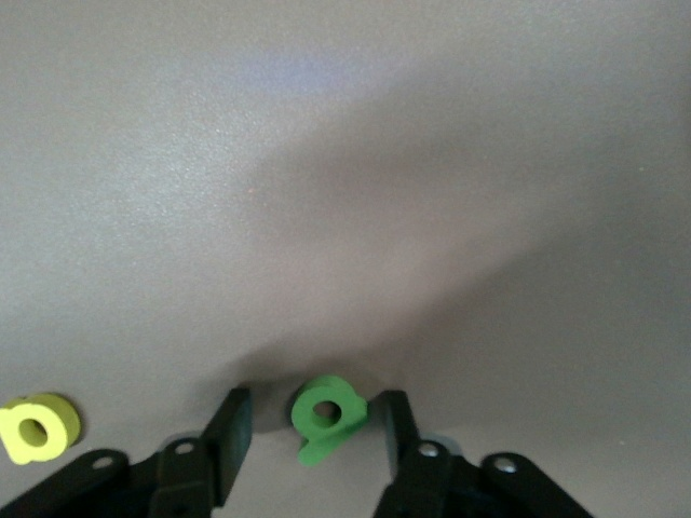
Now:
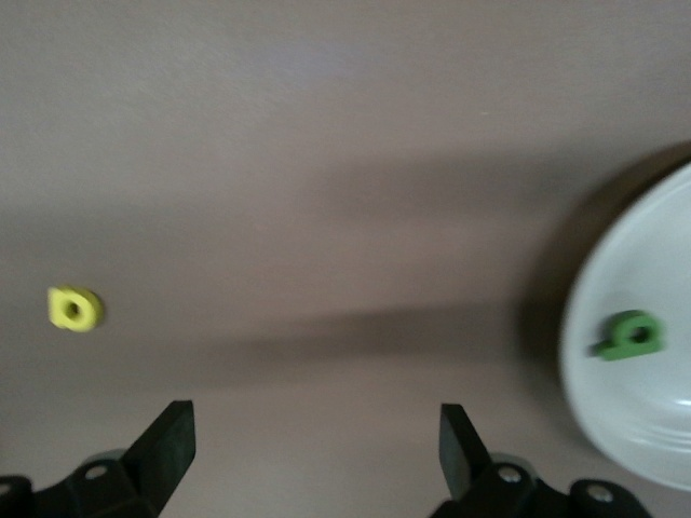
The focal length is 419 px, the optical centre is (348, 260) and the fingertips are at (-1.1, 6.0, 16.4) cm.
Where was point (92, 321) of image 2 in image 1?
[66, 438]
